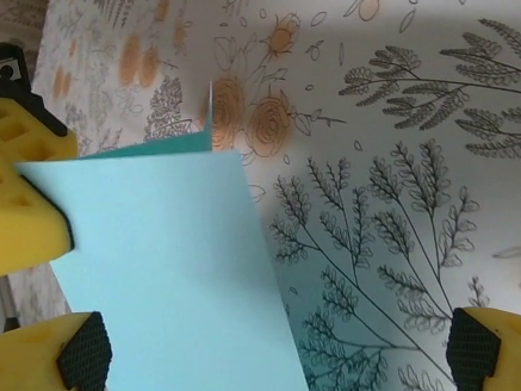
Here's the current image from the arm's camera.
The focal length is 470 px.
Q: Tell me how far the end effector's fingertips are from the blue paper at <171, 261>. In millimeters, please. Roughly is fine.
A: 41
